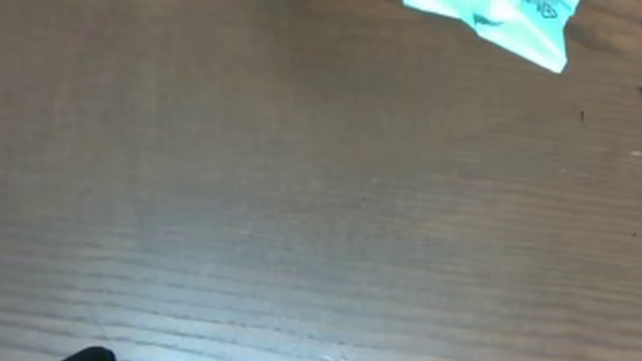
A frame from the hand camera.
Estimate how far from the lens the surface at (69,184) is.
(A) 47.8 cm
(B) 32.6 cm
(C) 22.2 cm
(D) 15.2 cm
B
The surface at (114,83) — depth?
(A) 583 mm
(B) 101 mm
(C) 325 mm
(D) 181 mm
C
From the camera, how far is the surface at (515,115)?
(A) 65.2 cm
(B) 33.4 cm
B
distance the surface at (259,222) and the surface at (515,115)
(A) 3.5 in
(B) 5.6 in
B
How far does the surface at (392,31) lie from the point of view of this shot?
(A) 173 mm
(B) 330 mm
B
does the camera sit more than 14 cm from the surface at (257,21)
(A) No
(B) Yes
B
